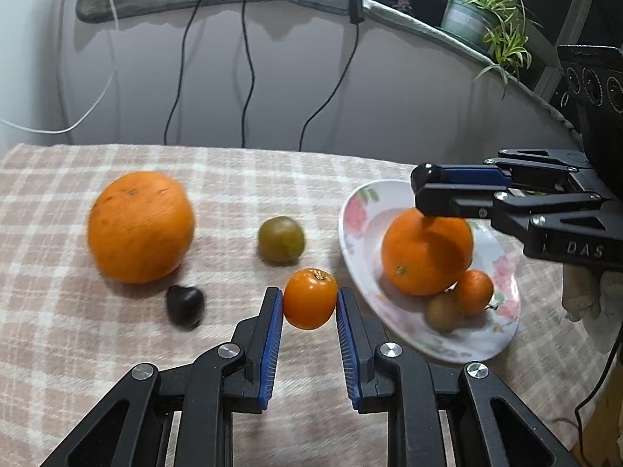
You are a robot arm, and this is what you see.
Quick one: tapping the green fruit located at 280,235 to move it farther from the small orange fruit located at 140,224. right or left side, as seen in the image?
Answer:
left
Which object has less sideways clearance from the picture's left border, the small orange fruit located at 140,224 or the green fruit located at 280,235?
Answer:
the small orange fruit
